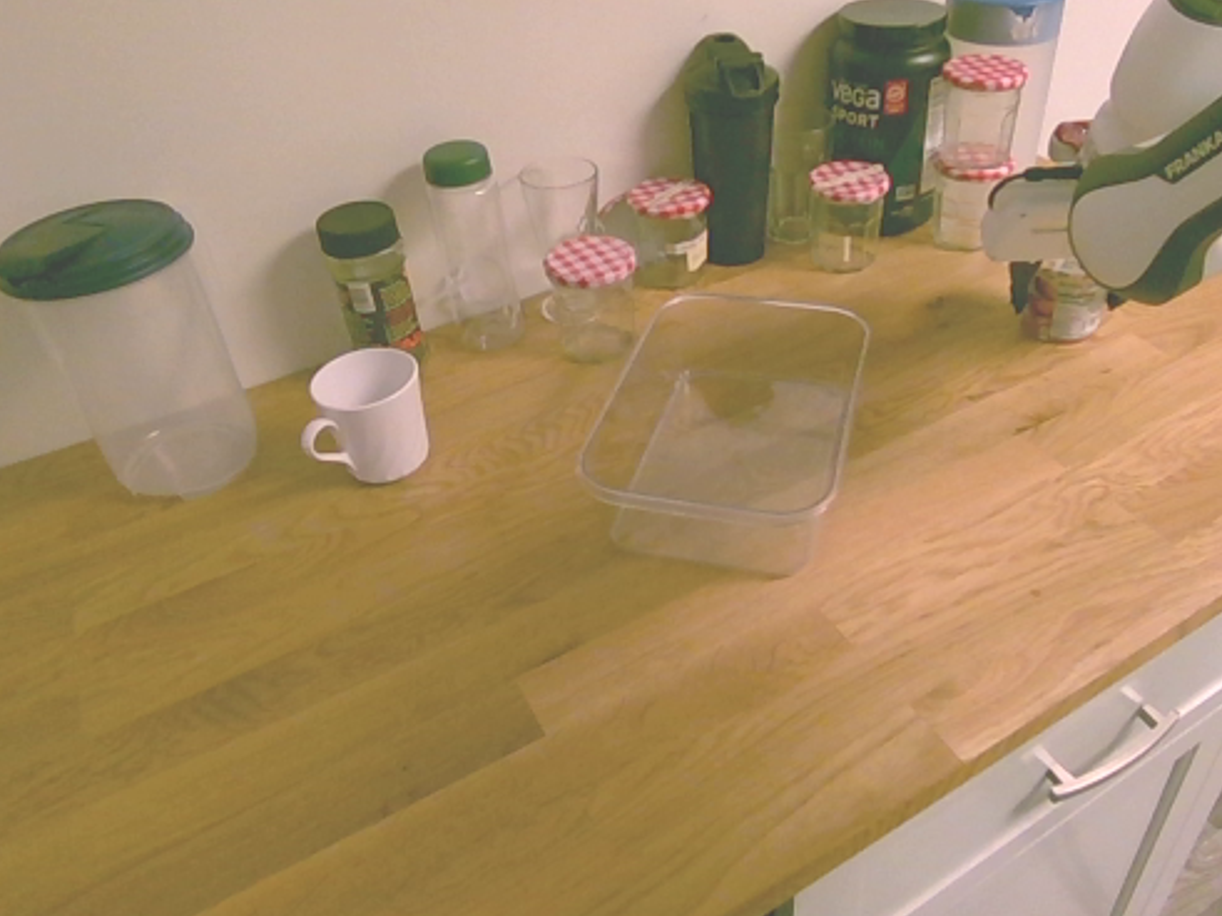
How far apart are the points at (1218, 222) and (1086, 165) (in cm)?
20.5
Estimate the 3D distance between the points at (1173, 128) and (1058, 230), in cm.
14.1
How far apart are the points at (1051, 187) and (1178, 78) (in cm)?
14.5
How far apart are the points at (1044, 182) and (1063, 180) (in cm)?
1.4
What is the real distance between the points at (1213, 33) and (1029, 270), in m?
0.272
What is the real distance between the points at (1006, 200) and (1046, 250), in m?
0.067
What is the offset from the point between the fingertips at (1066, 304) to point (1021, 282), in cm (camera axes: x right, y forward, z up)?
-5.9, -5.2, 1.4
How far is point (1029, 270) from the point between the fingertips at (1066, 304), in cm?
9.3
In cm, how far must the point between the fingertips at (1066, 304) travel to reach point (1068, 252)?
11.3
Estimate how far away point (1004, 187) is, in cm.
75.6
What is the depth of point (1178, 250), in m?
0.565
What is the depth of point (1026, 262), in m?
0.828
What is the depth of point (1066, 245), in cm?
79.6
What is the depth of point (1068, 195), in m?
0.752
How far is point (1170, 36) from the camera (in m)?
0.608
